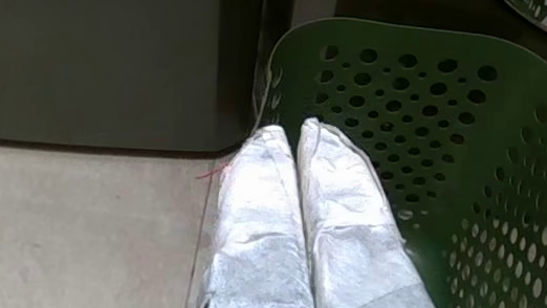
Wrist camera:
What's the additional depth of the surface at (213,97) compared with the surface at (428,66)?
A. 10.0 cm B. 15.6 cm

B

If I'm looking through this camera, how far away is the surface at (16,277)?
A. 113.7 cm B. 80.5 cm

B

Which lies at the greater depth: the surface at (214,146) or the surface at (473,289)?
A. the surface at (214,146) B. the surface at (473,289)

A

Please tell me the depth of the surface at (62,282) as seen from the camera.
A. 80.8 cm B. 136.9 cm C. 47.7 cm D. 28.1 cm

A

